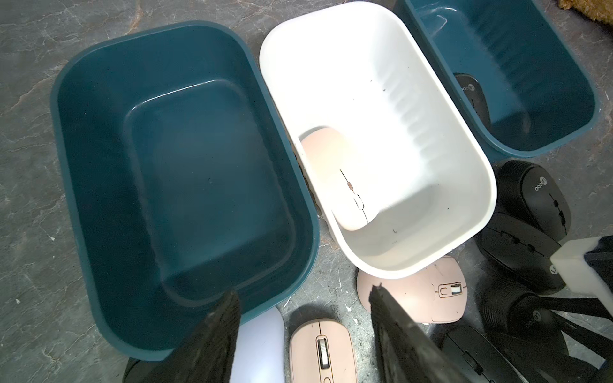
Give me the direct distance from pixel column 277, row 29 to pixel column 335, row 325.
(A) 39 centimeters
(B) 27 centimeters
(B) 27 centimeters
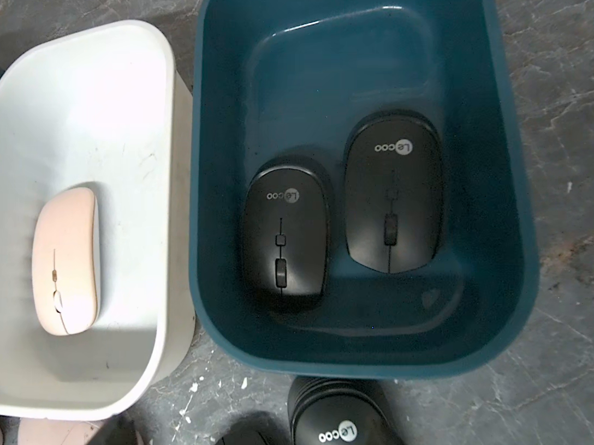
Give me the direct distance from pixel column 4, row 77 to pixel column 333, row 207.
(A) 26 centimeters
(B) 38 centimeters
(A) 26 centimeters
